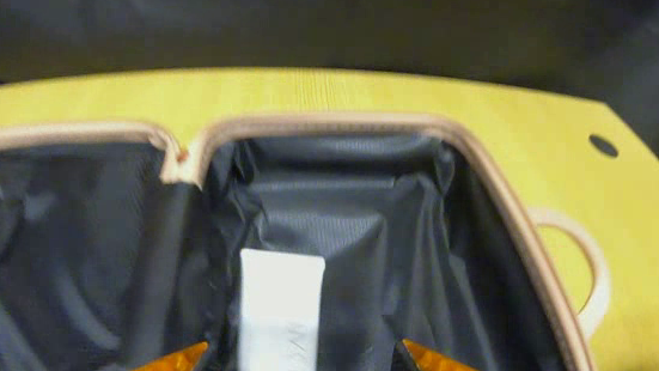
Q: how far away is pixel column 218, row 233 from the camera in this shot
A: roughly 24.7 cm
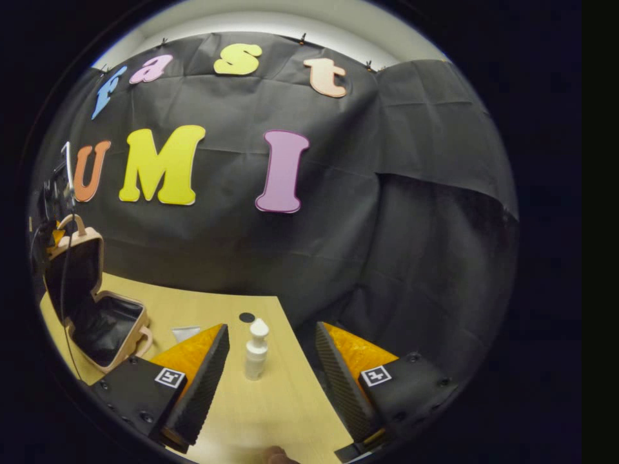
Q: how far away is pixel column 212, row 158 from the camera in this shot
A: roughly 64.0 cm
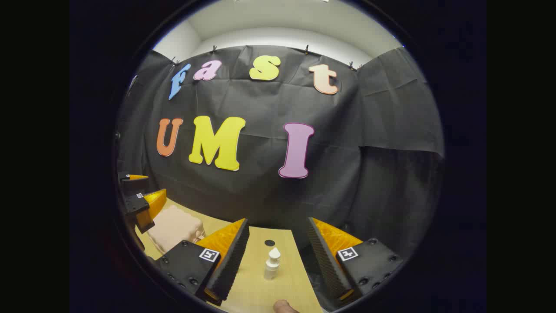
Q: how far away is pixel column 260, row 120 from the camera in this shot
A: roughly 73.9 cm
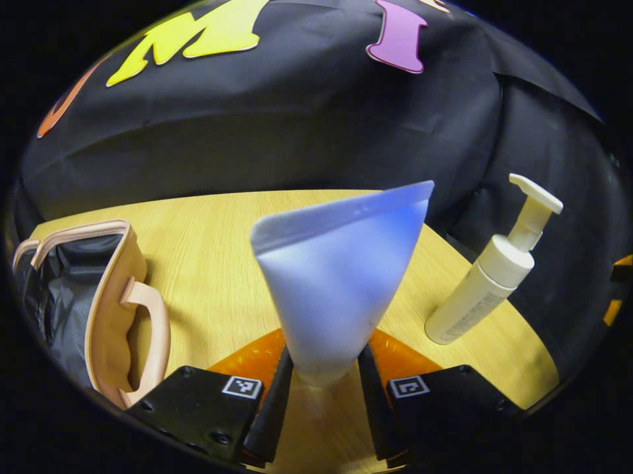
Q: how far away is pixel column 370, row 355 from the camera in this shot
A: roughly 9.4 cm
